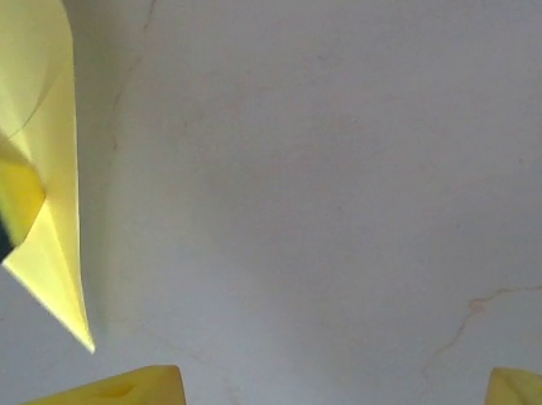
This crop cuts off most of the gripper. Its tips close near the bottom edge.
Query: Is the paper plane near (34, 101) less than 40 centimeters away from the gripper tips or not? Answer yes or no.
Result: yes
